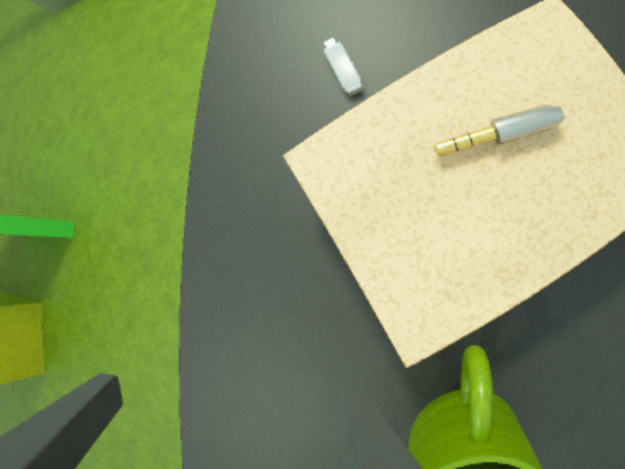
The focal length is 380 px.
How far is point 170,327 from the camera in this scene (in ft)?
3.58

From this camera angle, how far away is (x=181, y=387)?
26.0 centimetres

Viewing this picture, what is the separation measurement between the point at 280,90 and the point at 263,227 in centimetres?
9.7

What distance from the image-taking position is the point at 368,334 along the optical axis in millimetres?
223

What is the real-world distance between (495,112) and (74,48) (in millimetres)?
1869

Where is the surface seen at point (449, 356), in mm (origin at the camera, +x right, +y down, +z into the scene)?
(82, 71, 207)

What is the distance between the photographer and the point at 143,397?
1113 millimetres

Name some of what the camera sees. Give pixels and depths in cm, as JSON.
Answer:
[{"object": "plug", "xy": [507, 129], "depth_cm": 15.0}, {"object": "box", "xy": [485, 196], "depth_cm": 16.2}]

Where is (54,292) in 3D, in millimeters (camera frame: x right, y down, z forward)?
(-1050, 216, 1283)

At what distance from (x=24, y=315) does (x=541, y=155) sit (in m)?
1.70

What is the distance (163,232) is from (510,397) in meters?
1.10

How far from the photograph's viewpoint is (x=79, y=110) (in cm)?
130.6

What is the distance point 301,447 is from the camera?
229 millimetres

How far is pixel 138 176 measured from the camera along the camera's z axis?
116.9cm

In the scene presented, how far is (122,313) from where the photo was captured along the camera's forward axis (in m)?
1.16
